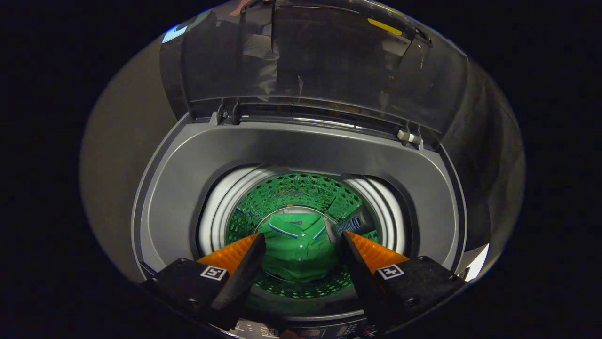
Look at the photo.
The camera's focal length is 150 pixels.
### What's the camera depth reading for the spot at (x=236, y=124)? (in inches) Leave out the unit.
6.0

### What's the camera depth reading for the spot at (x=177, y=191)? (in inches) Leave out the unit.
5.4

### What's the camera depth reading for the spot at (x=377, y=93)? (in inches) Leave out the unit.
5.1

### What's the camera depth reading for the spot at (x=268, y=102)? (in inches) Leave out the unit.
5.9

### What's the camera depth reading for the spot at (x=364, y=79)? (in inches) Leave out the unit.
4.6

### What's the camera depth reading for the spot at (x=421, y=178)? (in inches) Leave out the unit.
6.6

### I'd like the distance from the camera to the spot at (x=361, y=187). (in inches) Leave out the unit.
8.0

